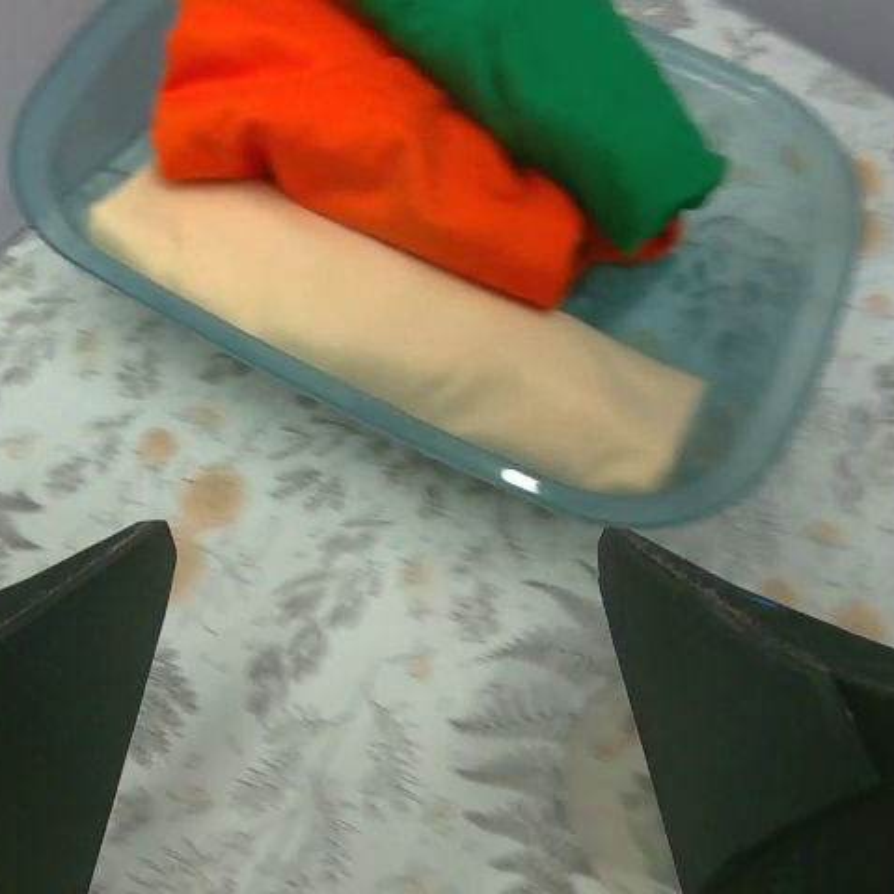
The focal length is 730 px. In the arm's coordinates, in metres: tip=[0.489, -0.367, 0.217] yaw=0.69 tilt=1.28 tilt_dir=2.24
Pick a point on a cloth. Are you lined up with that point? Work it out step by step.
Cloth: pixel (535, 386)
Where the gripper would land if lowered straight down: (363, 664)
Error right in the image ≈ 0.068 m
Error up in the image ≈ 0.103 m
Image right, in the arm's axes = (cos(yaw), sin(yaw)) = (cos(0.69), sin(0.69)) = (0.771, 0.637)
Image up, in the arm's axes = (-sin(yaw), cos(yaw)) = (-0.637, 0.771)
Move = error right * image right + error up * image up = 0.068 * (0.771, 0.637) + 0.103 * (-0.637, 0.771) = (-0.013, 0.123) m
New position = tip + move = (0.489, -0.367) + (-0.013, 0.123) = (0.476, -0.244) m
Length of the move = sqrt((-0.013)^2 + 0.123^2) = 0.124 m
Lined up (within 0.02 m)? 0.124 >= 0.02, so no
